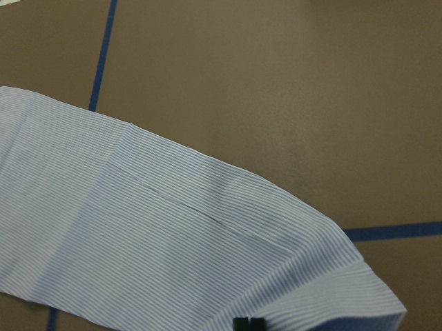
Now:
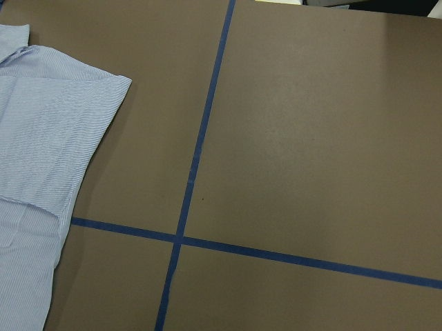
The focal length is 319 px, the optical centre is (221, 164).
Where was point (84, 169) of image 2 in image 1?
out of view
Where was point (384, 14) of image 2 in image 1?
out of view
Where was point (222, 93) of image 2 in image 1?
[112, 67]
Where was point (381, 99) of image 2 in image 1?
[305, 19]
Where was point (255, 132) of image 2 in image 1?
[154, 98]
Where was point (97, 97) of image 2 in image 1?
out of view
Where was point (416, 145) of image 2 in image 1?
[363, 55]
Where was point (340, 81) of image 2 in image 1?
[250, 15]
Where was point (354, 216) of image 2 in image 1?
[299, 162]
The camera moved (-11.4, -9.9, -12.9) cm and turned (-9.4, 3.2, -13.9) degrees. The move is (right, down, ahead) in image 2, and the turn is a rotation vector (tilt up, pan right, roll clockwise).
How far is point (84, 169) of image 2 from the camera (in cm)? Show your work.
Same point in image 1: out of view, so can't triangulate
Depth ≈ 43.8 cm
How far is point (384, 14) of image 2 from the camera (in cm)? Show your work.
Same point in image 1: out of view, so can't triangulate
Depth ≈ 50.8 cm
